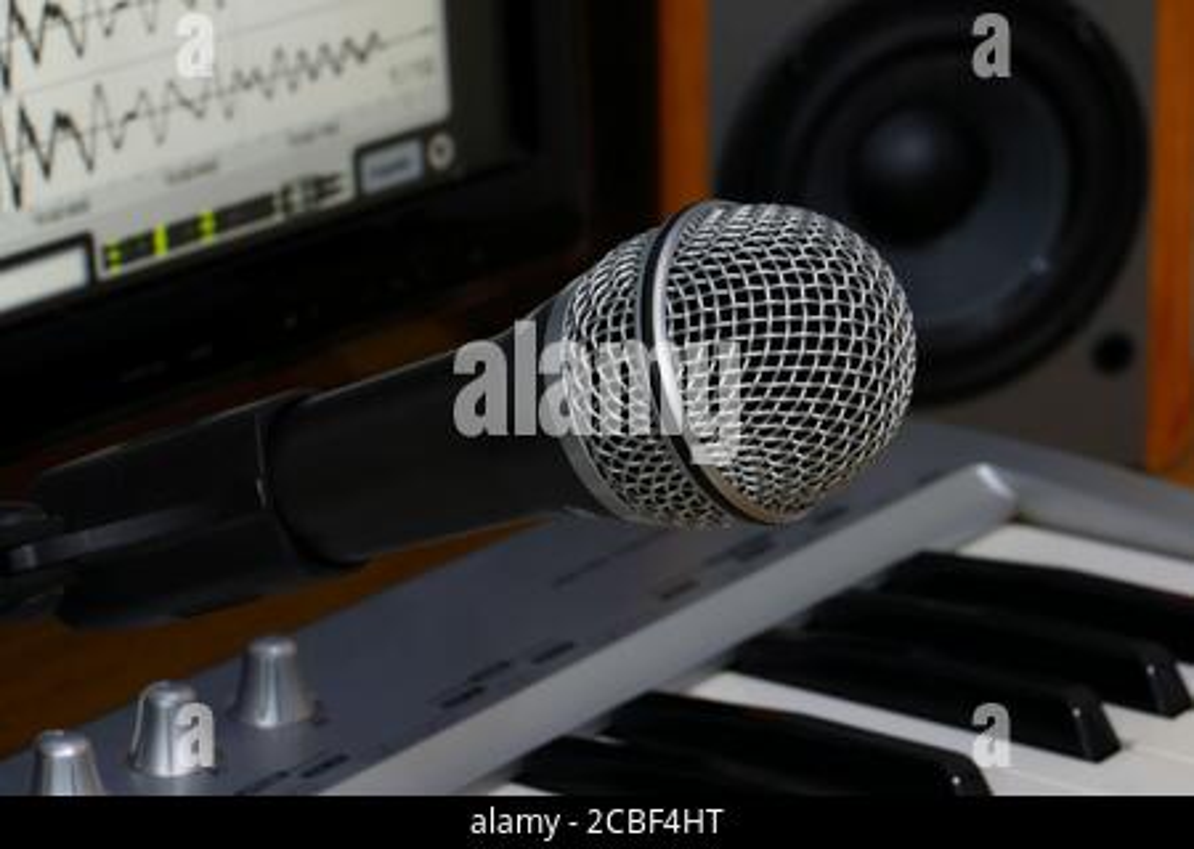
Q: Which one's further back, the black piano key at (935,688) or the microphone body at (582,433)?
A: The black piano key
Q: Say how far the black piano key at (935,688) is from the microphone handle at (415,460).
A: 20.8 centimetres
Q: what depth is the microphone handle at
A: 70.5 centimetres
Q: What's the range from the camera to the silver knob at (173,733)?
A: 83.4 centimetres
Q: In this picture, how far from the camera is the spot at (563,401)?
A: 67.6 centimetres
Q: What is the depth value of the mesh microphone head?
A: 67.8 centimetres
